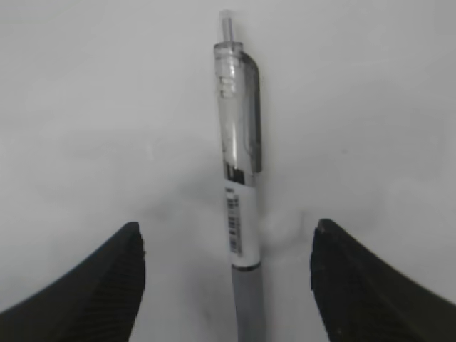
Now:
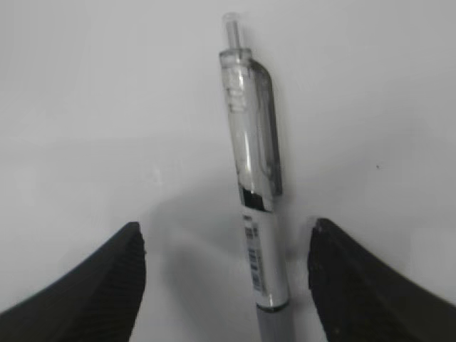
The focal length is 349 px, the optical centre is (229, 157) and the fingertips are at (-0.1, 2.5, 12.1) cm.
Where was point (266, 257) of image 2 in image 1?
[243, 224]
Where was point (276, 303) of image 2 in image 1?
[249, 263]
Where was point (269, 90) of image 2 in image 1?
[256, 80]
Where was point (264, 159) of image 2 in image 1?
[248, 139]
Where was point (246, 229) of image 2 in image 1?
[228, 199]
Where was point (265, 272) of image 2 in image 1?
[242, 237]
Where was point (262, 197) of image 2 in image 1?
[243, 172]
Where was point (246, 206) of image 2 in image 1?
[229, 180]
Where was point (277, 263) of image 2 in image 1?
[253, 230]
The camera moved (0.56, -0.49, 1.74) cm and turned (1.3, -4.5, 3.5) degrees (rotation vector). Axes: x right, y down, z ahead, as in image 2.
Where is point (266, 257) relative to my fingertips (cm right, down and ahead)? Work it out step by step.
Same point in image 1: (243, 224)
Lens distortion: small
Without the rotation = (243, 224) rotated by (-1.3, 4.5, -3.5) degrees = (275, 231)
Disparity in y = 231 − 257 = -26 px
Pixels from centre = 231 − 157 = 74 px
Depth = (focal length × move down − pixels from centre × move ahead) ÷ disparity = (349 × (-0.49) − 74 × 1.74) ÷ (-26) = (-171.01 − 128.76) ÷ (-26) = -299.77 ÷ (-26) = 11.5 cm
Right of the camera = (x − centre x) × depth ÷ focal length = (266 − 229) × 11.5 ÷ 349 = 1.2 cm
Down from the camera = (y − centre y) × depth ÷ focal length = (257 − 157) × 11.5 ÷ 349 = 3.3 cm
From the fingertips = (right, down, depth) − fingertips = (1.2, 3.3, 11.5) − (-0.1, 2.5, 12.1) = (1.3, 0.8, -0.6) cm
Between the fingers? yes
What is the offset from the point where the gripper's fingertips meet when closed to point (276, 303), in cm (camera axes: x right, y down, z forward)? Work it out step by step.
Same point in image 1: (249, 263)
Lens distortion: small
Without the rotation = (249, 263) rotated by (-1.3, 4.5, -3.5) degrees = (284, 270)
Disparity in y = 270 − 303 = -33 px
Pixels from centre = 270 − 157 = 113 px
Depth = (focal length × move down − pixels from centre × move ahead) ÷ disparity = (349 × (-0.49) − 113 × 1.74) ÷ (-33) = (-171.01 − 196.62) ÷ (-33) = -367.63 ÷ (-33) = 11.1 cm
Right of the camera = (x − centre x) × depth ÷ focal length = (276 − 229) × 11.1 ÷ 349 = 1.5 cm
Down from the camera = (y − centre y) × depth ÷ focal length = (303 − 157) × 11.1 ÷ 349 = 4.6 cm
From the fingertips = (right, down, depth) − fingertips = (1.5, 4.6, 11.1) − (-0.1, 2.5, 12.1) = (1.6, 2.1, -1.0) cm
Between the fingers? maybe
